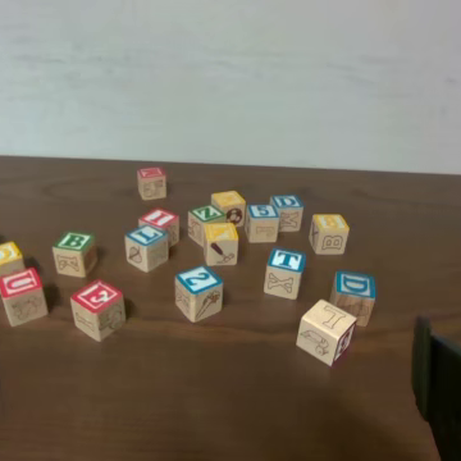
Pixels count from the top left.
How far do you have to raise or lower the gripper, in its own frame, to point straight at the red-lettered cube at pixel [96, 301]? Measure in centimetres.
Down: 11 centimetres.
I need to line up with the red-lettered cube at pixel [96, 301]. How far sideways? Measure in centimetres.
Left: 8 centimetres.
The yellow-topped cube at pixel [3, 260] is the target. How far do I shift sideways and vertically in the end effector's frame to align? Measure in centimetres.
Left: 17 centimetres; down: 10 centimetres.
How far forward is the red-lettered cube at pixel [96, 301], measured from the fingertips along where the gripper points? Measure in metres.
0.19 metres.
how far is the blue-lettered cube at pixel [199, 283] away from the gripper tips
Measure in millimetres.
239 millimetres.
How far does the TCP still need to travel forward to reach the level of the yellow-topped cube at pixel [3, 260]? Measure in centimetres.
24 centimetres.
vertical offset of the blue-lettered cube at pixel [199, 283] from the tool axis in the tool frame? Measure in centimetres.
Down: 11 centimetres.
